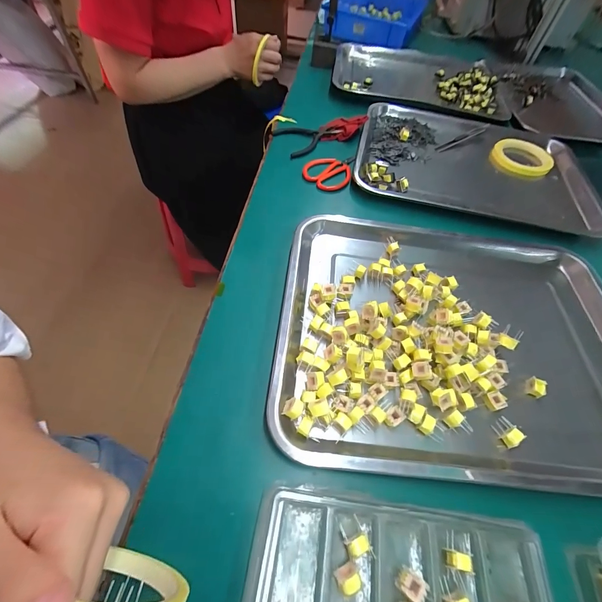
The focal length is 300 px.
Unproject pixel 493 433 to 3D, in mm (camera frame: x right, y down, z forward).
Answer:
(182, 124, 283)

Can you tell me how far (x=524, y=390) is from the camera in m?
0.31

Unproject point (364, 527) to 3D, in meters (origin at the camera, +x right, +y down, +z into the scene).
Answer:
(0.049, 0.170, 0.233)

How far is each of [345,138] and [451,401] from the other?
18.24 inches

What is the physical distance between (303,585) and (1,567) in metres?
0.18

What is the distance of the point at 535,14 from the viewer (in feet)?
2.51

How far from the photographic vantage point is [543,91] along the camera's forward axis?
0.69 meters

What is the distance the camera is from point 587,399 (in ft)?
1.00

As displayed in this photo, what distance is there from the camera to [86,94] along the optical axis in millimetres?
1865

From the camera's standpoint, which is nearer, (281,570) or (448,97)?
(281,570)

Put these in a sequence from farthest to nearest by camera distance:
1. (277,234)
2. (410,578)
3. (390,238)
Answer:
(277,234) > (390,238) > (410,578)

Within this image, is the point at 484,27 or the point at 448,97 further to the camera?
the point at 484,27

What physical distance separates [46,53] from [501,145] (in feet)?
8.19

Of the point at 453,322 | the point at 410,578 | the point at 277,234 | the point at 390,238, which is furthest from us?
the point at 277,234

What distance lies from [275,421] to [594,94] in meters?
1.17

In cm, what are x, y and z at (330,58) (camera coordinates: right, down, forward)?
(7.2, -57.9, 70.6)

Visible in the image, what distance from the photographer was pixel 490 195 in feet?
1.59

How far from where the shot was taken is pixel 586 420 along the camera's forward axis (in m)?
0.29

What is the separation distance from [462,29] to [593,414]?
1022 mm

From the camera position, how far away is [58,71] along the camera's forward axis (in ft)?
5.98

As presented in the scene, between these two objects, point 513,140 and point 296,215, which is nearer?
point 296,215

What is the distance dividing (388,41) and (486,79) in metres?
0.28

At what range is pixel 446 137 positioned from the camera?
549mm
